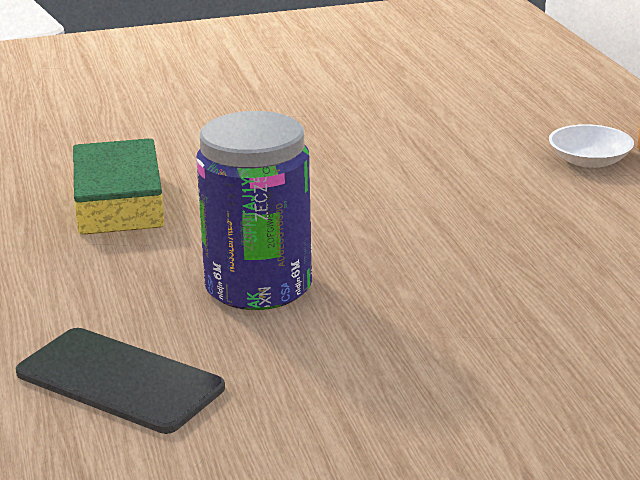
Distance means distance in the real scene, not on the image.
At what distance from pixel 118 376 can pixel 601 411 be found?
333mm

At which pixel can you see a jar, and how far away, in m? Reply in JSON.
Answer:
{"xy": [255, 209], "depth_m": 0.968}

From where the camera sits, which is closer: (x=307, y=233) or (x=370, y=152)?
(x=307, y=233)

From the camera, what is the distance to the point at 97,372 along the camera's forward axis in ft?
3.039

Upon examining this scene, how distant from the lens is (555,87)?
55.96 inches

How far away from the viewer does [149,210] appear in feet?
3.709

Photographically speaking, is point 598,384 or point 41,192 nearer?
point 598,384

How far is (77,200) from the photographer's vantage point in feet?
3.658

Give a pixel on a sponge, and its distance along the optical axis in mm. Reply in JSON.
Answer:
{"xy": [117, 186], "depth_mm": 1130}

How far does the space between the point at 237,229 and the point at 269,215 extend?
0.087ft

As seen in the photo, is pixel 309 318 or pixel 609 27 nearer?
pixel 309 318

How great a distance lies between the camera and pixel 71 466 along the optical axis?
845 mm

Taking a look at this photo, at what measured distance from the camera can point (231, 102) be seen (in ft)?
4.589

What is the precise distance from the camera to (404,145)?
1.290 m

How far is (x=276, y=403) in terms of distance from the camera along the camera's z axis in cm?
90.3

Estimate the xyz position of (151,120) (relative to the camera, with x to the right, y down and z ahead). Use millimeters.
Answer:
(-174, -123, 1358)

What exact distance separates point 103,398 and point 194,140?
46.2cm

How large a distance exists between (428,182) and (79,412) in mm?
446

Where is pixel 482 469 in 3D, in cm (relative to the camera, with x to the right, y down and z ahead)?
(10.3, 14.5, 83.5)
